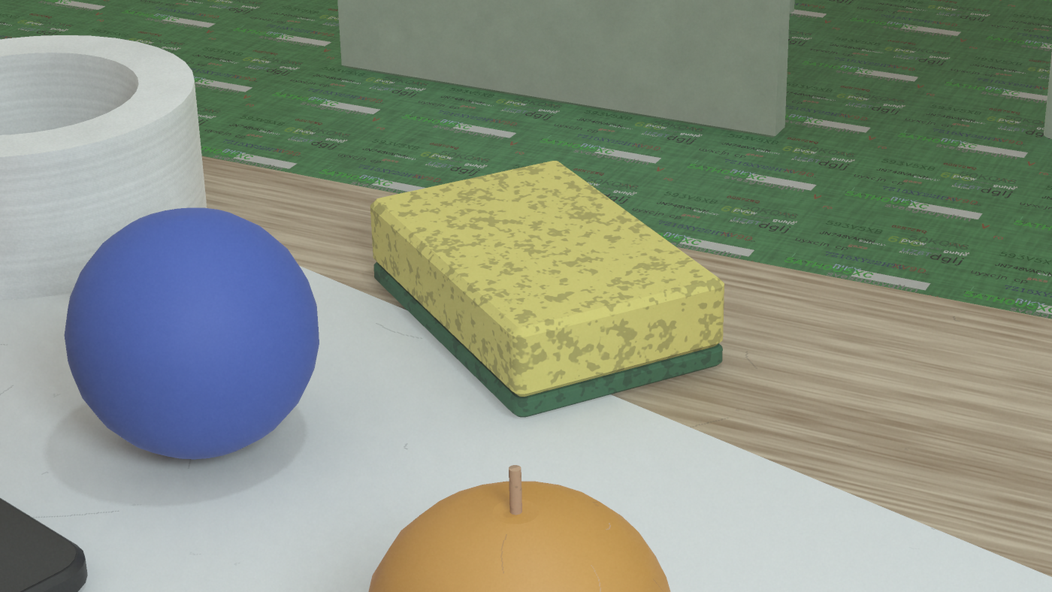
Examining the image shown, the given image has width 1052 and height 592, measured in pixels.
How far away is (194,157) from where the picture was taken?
0.670m

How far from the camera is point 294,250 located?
2.189ft

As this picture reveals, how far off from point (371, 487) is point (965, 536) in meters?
0.153

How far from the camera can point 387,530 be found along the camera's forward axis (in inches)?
20.27

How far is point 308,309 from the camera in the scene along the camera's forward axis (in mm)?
533

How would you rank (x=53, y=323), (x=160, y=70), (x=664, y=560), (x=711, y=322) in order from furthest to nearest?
(x=160, y=70)
(x=53, y=323)
(x=711, y=322)
(x=664, y=560)

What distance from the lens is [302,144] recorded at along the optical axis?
238.4cm

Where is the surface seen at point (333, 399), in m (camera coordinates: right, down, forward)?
(-0.055, 0.029, 0.576)

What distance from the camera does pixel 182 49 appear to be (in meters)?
2.692

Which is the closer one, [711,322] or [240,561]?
[240,561]

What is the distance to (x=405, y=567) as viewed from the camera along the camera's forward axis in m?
0.407

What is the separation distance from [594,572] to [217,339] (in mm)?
149

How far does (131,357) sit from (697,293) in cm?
16.1

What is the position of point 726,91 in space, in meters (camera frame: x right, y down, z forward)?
(0.233, -0.239, 2.373)

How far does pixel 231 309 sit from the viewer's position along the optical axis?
0.512 m

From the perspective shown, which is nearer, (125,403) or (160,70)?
(125,403)

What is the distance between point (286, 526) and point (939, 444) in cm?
17.6

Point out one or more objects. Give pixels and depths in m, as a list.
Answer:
- ball (191, 333): 0.509 m
